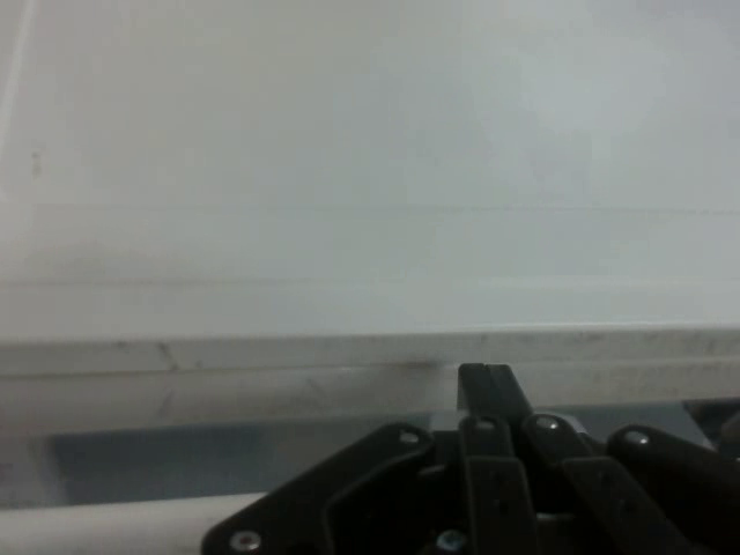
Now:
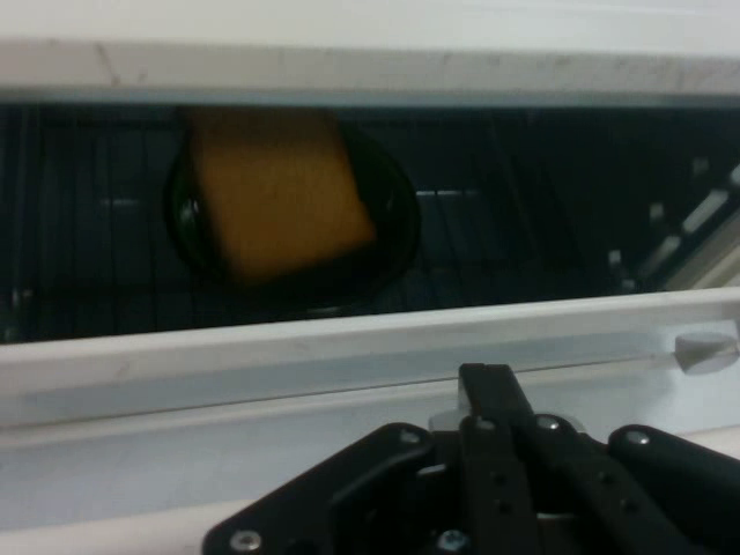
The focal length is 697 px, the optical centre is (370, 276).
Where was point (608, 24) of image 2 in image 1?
[638, 299]
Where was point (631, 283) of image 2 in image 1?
hidden
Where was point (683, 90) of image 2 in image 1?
[715, 354]
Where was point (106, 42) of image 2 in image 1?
[169, 341]
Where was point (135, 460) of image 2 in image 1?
out of view
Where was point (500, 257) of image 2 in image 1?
hidden
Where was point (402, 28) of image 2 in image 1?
[442, 312]
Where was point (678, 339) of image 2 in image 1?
hidden
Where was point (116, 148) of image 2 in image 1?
hidden
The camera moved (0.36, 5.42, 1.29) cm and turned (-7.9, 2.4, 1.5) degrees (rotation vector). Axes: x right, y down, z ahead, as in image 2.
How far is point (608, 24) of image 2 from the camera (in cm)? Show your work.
In image 1: (638, 299)
Lens distortion: small
With the camera's turn undone = (638, 299) rotated by (7.9, -2.4, -1.5) degrees = (606, 196)
Parallax in y = 196 - 24 = 172 px
Pixels from centre = 196 - 276 = -80 px
Depth = (focal length * move down - pixels from centre * move ahead) / parallax = (697 * 5.42 - (-80) * 1.29) / 172 = (3777.74 - (-103.2)) / 172 = 3880.94 / 172 = 22.6 cm
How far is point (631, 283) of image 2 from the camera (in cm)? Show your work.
In image 1: hidden, so can't triangulate
Depth by eye ~ 46.7 cm
